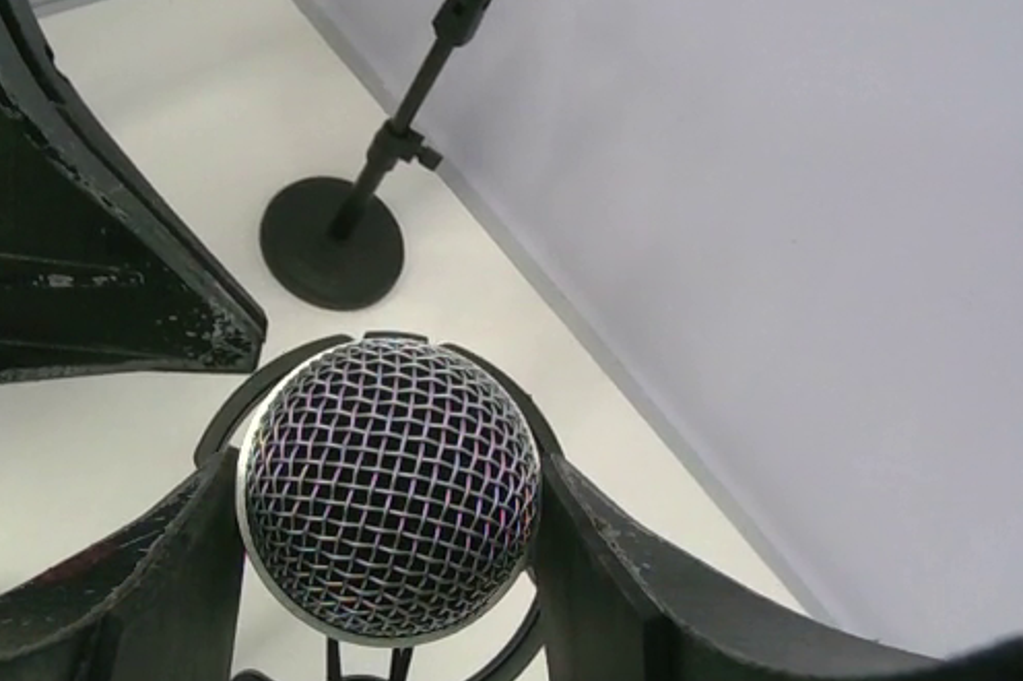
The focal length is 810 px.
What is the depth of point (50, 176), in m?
0.160
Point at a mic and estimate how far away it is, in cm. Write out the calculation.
Position in the image: (386, 461)
Edge pixels: (366, 645), (410, 339)
Size in the image = √((410 - 366)² + (645 - 339)²) = 309 px
Physical size ≈ 4.9 cm
Distance = focal length × physical size / size in the image = 810 × 4.9 / 309 = 12.8 cm
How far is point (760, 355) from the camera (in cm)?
61.7
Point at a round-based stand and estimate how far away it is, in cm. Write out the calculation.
Position in the image: (341, 275)
Edge pixels: (269, 209), (395, 280)
Size in the image = √((395 - 269)² + (280 - 209)²) = 145 px
Physical size ≈ 10.9 cm
Distance = focal length × physical size / size in the image = 810 × 10.9 / 145 = 60.9 cm
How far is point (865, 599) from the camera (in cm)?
65.7
